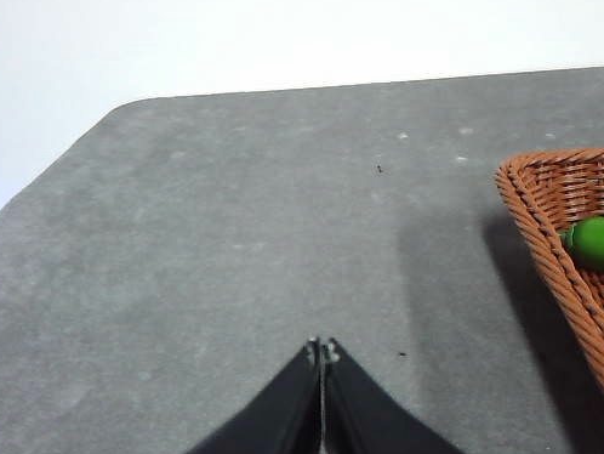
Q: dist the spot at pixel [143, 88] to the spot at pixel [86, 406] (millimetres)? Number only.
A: 547
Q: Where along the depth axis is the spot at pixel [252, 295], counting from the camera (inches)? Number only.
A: 14.1
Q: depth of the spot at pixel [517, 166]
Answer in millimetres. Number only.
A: 348
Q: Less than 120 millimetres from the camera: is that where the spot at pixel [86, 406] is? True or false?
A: false
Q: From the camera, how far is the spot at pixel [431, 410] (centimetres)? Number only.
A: 26.3
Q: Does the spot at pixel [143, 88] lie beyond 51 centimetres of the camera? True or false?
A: true
